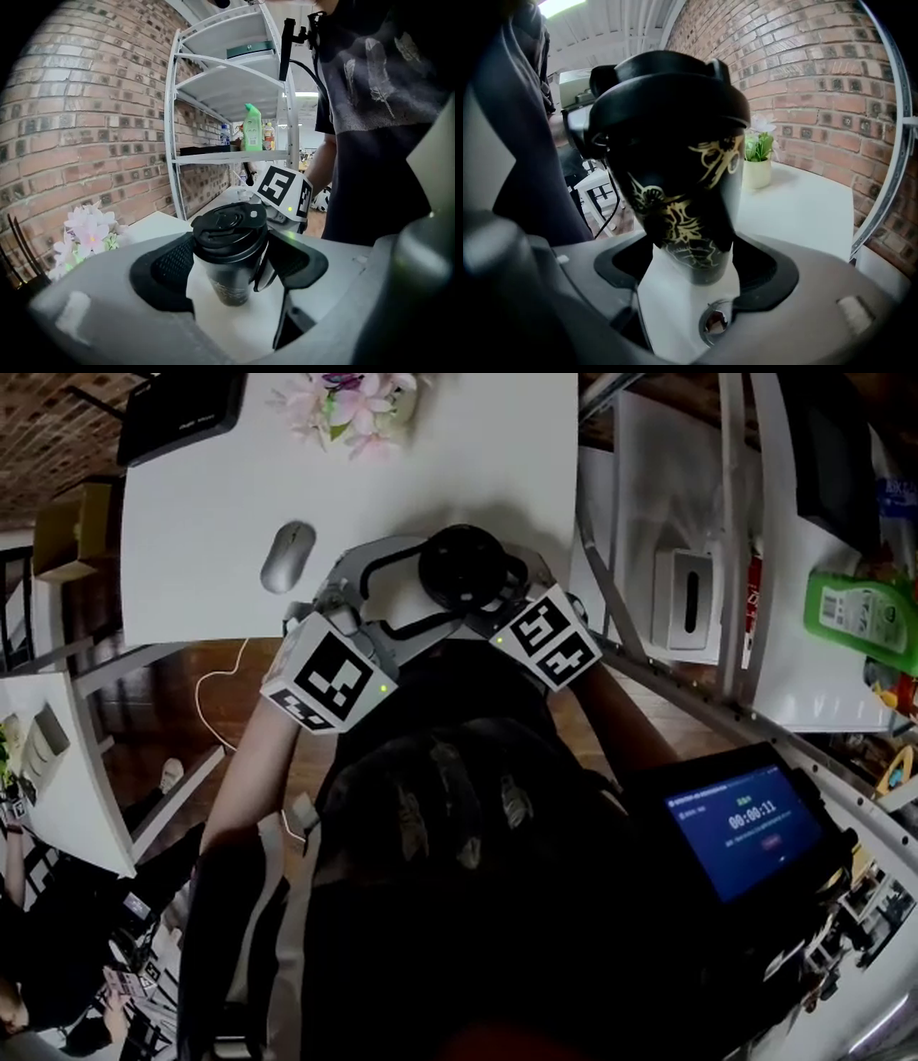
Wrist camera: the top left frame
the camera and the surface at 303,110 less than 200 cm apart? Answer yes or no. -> no
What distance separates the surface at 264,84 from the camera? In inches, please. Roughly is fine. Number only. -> 18
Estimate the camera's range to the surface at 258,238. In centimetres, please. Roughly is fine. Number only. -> 9
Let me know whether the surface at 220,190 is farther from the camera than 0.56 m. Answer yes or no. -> yes
